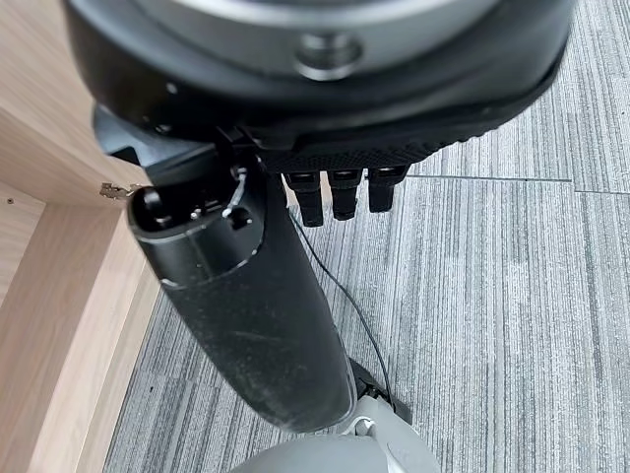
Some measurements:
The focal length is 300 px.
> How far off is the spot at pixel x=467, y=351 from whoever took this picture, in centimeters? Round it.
53 centimeters.
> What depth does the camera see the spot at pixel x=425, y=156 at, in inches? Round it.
3 inches.
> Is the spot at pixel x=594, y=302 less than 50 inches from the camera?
Yes.
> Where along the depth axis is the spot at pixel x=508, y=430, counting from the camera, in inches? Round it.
19 inches.
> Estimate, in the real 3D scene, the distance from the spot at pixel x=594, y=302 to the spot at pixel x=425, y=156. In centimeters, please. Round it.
65 centimeters.
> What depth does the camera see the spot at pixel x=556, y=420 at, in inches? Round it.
19 inches.
